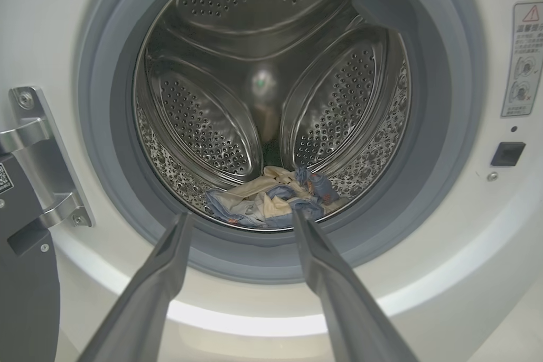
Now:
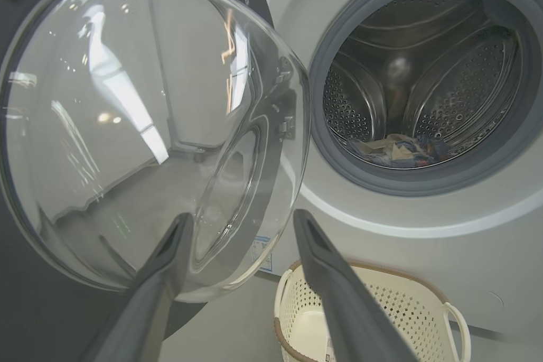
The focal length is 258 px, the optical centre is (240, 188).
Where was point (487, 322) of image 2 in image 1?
out of view
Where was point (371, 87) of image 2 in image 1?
[236, 109]
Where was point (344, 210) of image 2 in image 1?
[208, 309]
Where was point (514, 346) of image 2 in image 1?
out of view
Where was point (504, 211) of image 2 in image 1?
[407, 287]
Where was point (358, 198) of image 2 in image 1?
[224, 290]
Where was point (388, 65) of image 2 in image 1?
[251, 81]
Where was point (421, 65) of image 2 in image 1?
[289, 78]
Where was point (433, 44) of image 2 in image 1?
[298, 52]
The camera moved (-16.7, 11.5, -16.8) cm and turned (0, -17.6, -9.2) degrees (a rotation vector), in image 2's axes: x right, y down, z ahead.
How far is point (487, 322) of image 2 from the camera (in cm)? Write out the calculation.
Same point in image 1: out of view, so can't triangulate
Depth by eye ≈ 52.5 cm
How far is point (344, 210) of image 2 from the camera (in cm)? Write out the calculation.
Same point in image 1: (208, 309)
Lens distortion: small
With the camera's turn undone = (208, 309) rotated by (0, 17.6, 9.2) degrees = (268, 308)
Shift in y = 308 - 210 = 98 px
Pixels from centre = 308 - 188 = 120 px
Depth = (focal length * move down - pixels from centre * move ahead) / shift = (258 * 11.5 - 120 * (-16.8)) / 98 = (2967 - (-2016)) / 98 = 4983 / 98 = 50.8 cm
